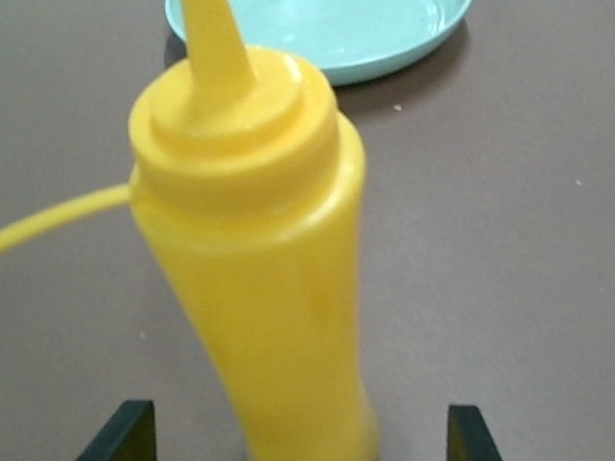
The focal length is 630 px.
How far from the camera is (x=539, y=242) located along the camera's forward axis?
272 mm

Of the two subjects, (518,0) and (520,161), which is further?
(518,0)

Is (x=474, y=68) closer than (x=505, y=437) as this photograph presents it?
No

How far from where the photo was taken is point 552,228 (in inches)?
10.88

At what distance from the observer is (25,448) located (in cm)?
23.4

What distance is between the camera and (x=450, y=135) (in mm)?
325

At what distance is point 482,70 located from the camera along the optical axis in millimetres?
362

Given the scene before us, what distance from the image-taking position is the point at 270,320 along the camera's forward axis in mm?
128

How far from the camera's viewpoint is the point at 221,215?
0.354 feet

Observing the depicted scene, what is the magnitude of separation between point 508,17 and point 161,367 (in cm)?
30.9

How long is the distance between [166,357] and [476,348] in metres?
0.121

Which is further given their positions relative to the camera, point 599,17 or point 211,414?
point 599,17

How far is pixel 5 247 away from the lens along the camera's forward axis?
29.4 cm

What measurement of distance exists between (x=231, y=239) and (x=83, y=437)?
0.520ft

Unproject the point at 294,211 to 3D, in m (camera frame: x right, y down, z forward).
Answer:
(-0.002, -0.003, 0.111)

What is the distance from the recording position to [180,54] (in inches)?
15.84

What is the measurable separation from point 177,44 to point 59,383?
0.798 feet

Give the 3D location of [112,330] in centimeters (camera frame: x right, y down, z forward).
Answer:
(-7.9, 4.1, 26.5)

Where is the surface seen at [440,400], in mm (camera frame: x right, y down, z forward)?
(49, 61, 228)

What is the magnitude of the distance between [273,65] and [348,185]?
2.6 cm

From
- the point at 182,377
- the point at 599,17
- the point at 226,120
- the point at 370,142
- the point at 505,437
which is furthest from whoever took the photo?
the point at 599,17

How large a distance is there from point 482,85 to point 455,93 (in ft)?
0.060

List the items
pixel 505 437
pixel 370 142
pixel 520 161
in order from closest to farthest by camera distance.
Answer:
pixel 505 437, pixel 520 161, pixel 370 142
